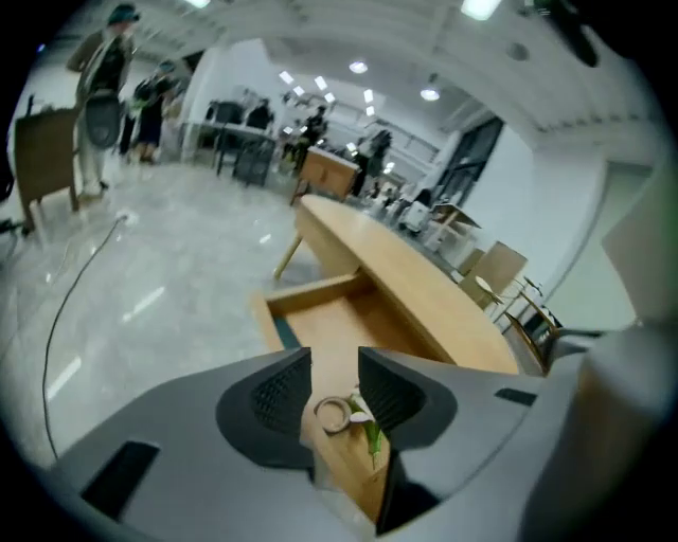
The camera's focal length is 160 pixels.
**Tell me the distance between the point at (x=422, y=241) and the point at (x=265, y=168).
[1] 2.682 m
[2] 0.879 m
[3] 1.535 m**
1

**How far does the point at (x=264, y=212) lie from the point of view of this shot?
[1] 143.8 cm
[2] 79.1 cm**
1

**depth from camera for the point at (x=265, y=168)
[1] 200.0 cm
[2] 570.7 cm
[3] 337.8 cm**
1

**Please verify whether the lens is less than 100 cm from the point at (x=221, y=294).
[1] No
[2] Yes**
2

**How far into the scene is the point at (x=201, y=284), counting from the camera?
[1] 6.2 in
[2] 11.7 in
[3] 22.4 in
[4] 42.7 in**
3

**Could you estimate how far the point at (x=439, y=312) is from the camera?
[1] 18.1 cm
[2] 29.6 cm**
2

